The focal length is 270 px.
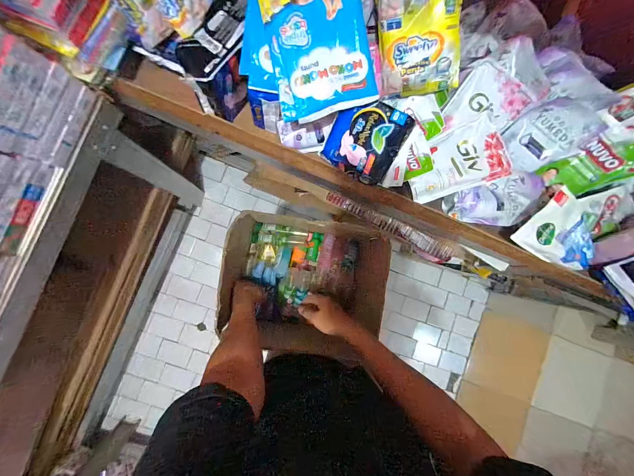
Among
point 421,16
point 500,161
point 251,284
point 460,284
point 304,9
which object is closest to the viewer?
point 304,9

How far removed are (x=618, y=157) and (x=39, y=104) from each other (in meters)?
1.054

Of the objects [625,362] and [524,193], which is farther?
[625,362]

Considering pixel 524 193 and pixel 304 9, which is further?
pixel 524 193

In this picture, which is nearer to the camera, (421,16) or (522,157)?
(421,16)

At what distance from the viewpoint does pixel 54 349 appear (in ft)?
2.836

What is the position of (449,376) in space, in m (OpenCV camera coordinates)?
(0.677, 0.703, 1.387)

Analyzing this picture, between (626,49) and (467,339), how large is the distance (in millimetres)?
1295

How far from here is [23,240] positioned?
51.2cm

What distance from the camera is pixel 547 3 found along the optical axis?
489 mm

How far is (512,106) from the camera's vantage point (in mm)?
527

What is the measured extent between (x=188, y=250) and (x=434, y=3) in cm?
124.2

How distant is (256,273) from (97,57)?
532 millimetres

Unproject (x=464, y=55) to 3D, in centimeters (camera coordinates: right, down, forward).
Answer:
(31.0, -38.2, 57.2)

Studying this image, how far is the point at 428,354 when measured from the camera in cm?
140.4

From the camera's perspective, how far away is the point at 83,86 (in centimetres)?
50.6

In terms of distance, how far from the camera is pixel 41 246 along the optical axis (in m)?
0.552

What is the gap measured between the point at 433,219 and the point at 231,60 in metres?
0.557

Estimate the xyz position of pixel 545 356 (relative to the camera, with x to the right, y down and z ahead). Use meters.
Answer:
(1.401, 0.723, 1.668)

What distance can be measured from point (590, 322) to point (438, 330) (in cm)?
84.9

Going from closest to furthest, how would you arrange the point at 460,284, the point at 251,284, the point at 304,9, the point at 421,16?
1. the point at 304,9
2. the point at 421,16
3. the point at 251,284
4. the point at 460,284

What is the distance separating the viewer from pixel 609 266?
0.597 metres

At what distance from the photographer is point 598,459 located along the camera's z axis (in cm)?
142.1
